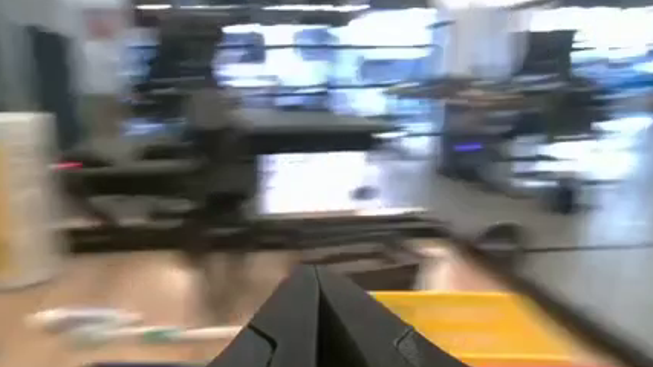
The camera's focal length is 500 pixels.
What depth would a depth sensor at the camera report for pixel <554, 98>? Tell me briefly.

Estimated at 433.9 centimeters.

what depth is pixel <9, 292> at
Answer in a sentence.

It's about 55.8 centimeters away.

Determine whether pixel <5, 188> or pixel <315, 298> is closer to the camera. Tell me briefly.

Pixel <315, 298>, I think.

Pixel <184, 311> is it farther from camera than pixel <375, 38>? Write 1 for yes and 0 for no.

0

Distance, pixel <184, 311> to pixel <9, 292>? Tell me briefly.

Looks like 22.6 centimeters.

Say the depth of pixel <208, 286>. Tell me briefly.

About 58.7 centimeters.

